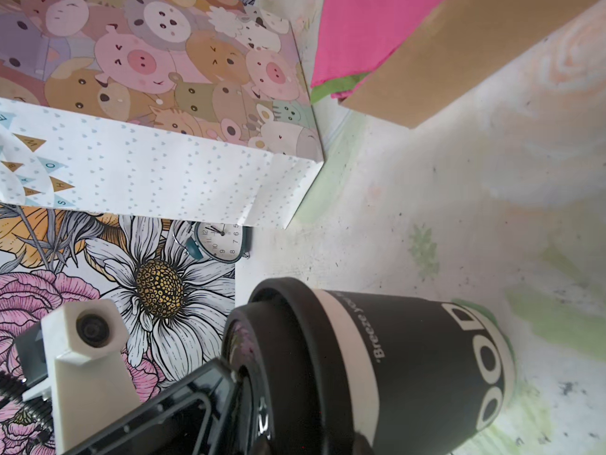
Question: What translation, sideways and vertical only, points the jaws at the round black lid @ (297, 364)? Answer in millimeters. No need to be exact. Just the number. Positive means left and up.
Answer: (+5, +18)

Question: Tell me the along-axis distance from the gripper's tips to the round black lid @ (297, 364). Answer in millimeters. No need to be exact. Just the number.
Answer: 13

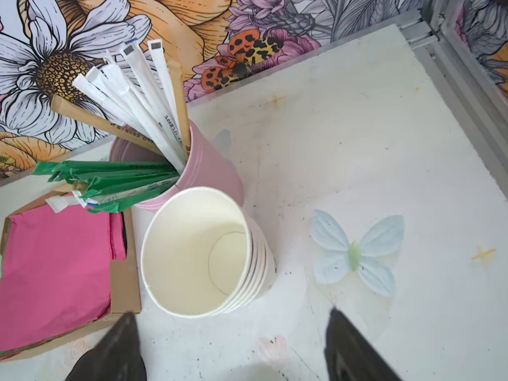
Question: Tell me the along-axis distance from the gripper's tips to the white paper cup @ (186, 248). Answer in millimeters. No need to be exact. Just the number.
Answer: 145

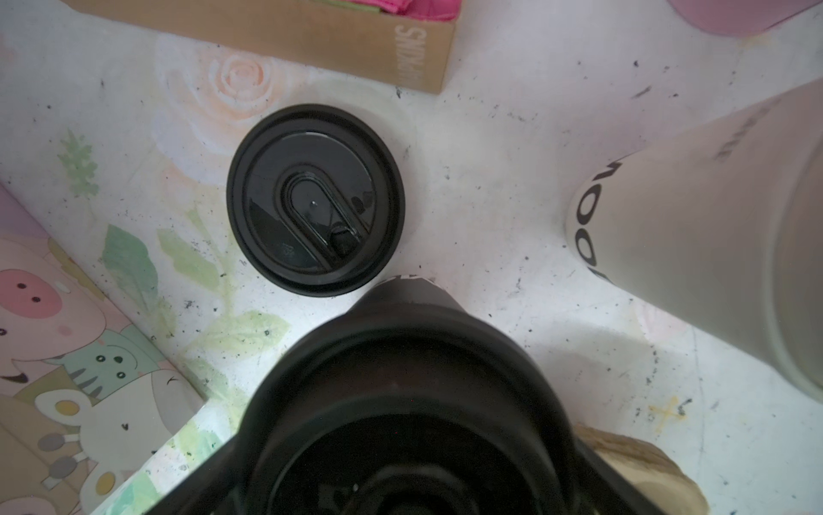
Question: Tell me the along-axis distance from the gripper's tips to the loose black lid @ (313, 201). Answer in millimeters. No need to be exact. Just the number.
Answer: 73

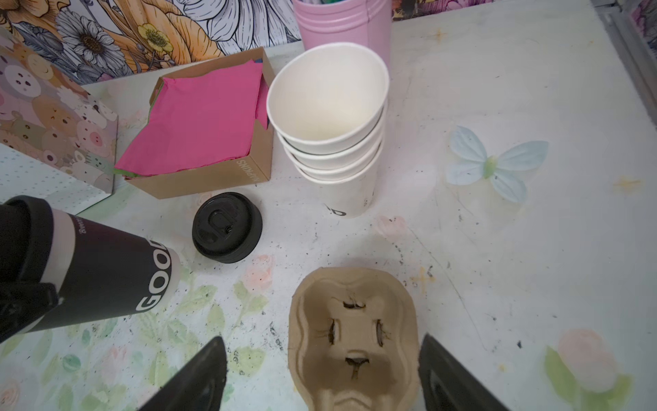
Question: Tell me the along-axis distance from the gripper's tips to the cardboard tray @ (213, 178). Answer in millimeters. No need to be exact. Just the number.
Answer: 263

